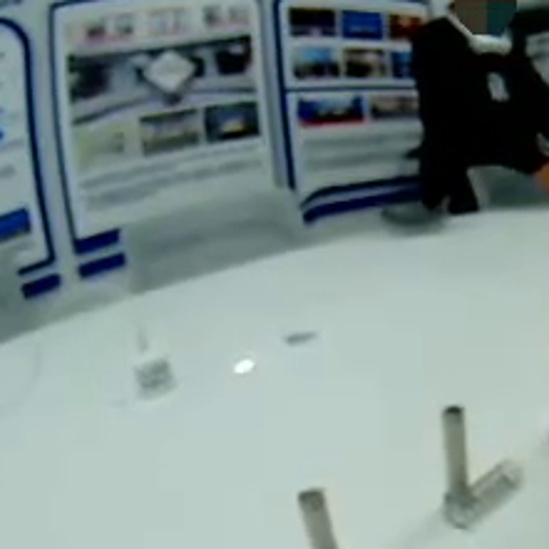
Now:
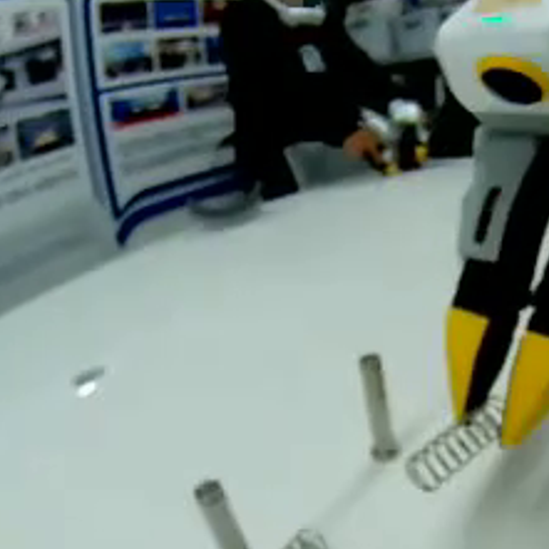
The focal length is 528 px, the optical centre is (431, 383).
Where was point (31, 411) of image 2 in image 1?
[240, 360]
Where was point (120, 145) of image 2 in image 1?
[305, 142]
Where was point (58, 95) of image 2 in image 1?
[246, 88]
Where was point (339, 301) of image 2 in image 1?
[525, 314]
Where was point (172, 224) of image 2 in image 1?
[357, 223]
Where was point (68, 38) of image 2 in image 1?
[257, 36]
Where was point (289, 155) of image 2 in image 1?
[472, 175]
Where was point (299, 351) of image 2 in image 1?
[492, 348]
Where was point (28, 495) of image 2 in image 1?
[245, 422]
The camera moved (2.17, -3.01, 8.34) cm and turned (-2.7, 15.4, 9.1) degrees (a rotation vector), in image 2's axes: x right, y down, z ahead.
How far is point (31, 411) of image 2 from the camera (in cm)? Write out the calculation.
Same point in image 1: (240, 360)
Lens distortion: too large to triangulate
Depth by eye ≈ 37.6 cm
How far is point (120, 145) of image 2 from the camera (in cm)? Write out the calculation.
Same point in image 1: (305, 142)
Lens distortion: too large to triangulate
Depth by eye ≈ 178.0 cm
